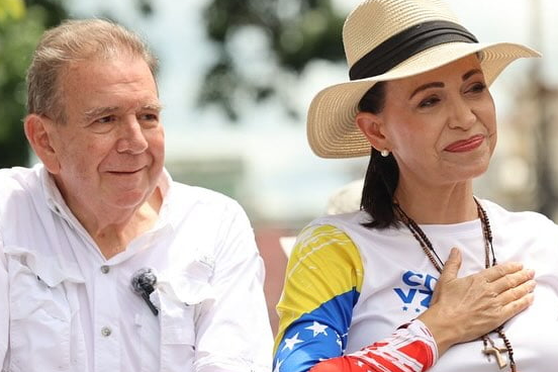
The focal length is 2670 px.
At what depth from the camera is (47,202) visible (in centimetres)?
635

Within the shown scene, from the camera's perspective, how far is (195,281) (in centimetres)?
625

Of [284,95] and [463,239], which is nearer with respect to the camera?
[463,239]

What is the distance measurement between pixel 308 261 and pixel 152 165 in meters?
0.67

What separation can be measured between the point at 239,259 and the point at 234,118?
22.1m

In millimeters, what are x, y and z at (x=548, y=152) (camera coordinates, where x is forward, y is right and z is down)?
(39370, 3972, -499)

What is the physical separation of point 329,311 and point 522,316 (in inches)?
15.9

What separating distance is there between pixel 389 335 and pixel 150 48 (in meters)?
1.22

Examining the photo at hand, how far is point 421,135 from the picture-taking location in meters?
5.67

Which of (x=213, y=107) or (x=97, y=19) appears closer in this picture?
(x=97, y=19)

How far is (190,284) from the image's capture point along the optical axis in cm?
623

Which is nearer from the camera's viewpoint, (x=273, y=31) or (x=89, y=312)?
(x=89, y=312)

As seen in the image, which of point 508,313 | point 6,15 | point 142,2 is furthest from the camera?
point 142,2

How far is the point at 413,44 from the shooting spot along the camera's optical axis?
5.76 meters

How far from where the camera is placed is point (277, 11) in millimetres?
27366

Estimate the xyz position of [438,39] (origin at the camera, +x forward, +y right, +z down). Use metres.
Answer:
(5.76, 0.34, -0.32)

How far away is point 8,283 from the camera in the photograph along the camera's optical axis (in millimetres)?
6072

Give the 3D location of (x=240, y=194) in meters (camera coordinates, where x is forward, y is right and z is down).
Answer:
(41.25, -0.60, 0.13)

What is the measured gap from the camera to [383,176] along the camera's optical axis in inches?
239

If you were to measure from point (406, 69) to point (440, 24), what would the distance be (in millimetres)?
261

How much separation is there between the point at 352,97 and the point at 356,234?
0.34 metres

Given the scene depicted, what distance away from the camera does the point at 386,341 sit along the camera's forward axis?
5.38 meters

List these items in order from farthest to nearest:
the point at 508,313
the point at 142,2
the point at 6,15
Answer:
the point at 142,2
the point at 6,15
the point at 508,313
